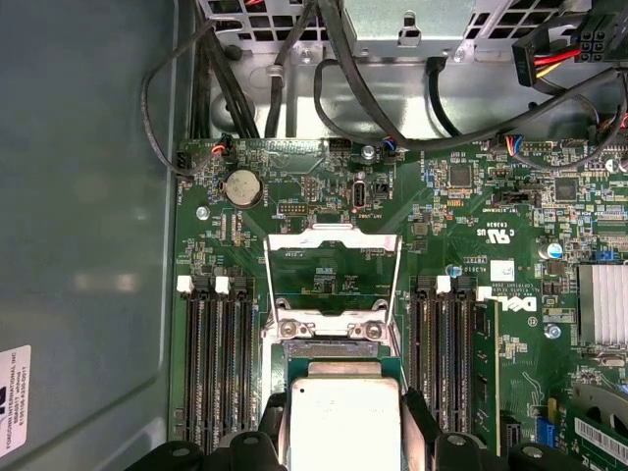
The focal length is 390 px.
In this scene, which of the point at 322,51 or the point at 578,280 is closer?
the point at 578,280

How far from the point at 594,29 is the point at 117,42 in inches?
7.34

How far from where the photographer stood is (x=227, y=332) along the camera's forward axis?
0.712ft

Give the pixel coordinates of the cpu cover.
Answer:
(358, 240)

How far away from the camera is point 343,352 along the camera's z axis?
6.28 inches

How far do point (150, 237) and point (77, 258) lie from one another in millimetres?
59

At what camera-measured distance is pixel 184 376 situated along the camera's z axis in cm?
21.5

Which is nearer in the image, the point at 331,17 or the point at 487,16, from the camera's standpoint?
the point at 331,17

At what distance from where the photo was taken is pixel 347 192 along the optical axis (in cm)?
22.2

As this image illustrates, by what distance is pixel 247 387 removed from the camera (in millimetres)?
215

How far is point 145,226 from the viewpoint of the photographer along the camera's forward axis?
0.196 m

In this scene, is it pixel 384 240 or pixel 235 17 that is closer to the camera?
pixel 384 240

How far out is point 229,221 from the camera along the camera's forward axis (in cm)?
22.4

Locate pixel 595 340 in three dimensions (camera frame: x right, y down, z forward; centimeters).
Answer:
(14.6, 5.1, 19.9)

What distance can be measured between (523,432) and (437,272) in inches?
3.83

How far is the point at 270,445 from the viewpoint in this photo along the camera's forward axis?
104 millimetres

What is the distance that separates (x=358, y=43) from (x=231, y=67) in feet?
0.423

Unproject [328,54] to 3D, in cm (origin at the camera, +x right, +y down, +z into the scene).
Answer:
(1.0, -11.6, 24.1)
